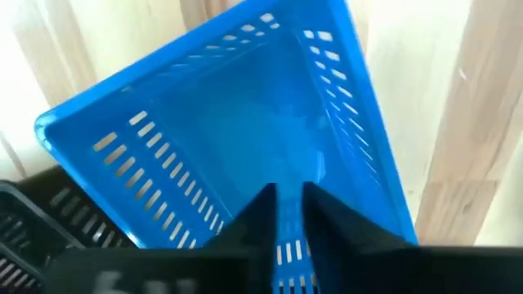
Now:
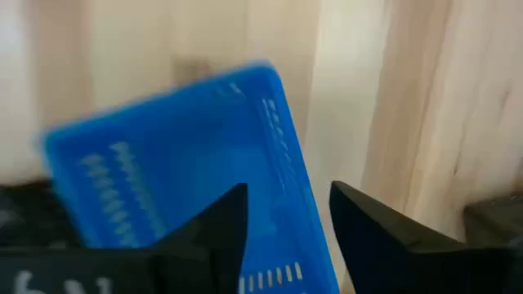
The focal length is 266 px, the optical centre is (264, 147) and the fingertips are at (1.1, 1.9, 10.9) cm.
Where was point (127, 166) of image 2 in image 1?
[149, 138]
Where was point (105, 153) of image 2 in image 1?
[118, 131]
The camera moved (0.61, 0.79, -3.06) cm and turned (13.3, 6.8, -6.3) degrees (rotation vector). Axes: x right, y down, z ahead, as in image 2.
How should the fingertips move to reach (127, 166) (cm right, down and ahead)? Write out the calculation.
Match in image 1: (149, 138)
Lens distortion: small
Corrected for the turn = (149, 138) rotated by (-13.3, -6.8, 6.3) degrees = (106, 186)
Disparity in x = 106 - 127 = -21 px
Pixels from centre = 106 - 264 = -158 px
Depth = (focal length · move right - pixels from centre · move ahead) / disparity = (266 · 0.61 - (-158) · (-3.06)) / (-21) = (162.26 - 483.48) / (-21) = -321.22 / (-21) = 15.3 cm
Right of the camera = (x - centre x) · depth / focal length = (127 - 264) · 15.3 / 266 = -7.9 cm
Down from the camera = (y - centre y) · depth / focal length = (166 - 147) · 15.3 / 266 = 1.1 cm
Offset = (right, down, depth) - fingertips = (-7.9, 1.1, 15.3) - (1.1, 1.9, 10.9) = (-9.0, -0.8, 4.4) cm
Between the fingers? no
